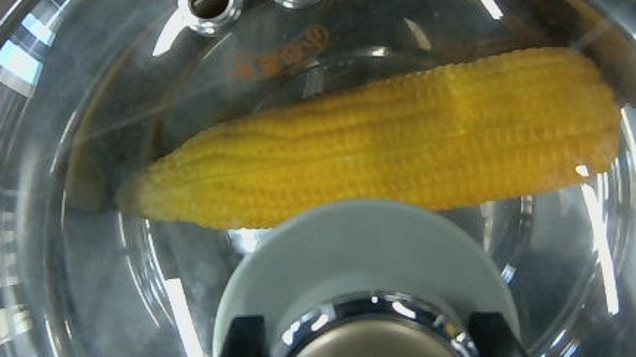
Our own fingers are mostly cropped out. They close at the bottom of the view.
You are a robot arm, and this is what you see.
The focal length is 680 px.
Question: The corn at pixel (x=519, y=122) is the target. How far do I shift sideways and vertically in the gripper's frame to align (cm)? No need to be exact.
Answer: 5 cm right, 5 cm up

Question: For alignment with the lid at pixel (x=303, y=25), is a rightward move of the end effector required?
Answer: no

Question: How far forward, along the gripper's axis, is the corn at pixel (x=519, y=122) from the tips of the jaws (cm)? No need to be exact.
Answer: 7 cm

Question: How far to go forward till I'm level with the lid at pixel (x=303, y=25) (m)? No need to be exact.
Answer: 0.11 m

